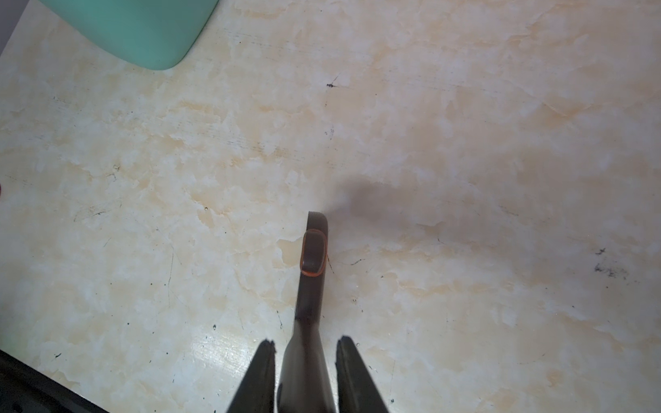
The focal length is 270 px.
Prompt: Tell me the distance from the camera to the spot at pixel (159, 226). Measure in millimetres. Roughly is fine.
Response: 314 mm

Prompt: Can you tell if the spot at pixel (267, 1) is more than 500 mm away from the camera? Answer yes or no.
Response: no

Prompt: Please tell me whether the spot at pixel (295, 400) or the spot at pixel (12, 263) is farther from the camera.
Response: the spot at pixel (12, 263)

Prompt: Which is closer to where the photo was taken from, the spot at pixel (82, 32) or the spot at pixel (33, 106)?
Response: the spot at pixel (82, 32)

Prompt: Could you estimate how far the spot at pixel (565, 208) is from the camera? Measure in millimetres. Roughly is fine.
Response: 291 mm

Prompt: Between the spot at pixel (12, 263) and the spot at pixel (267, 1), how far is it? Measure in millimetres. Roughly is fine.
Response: 471 mm

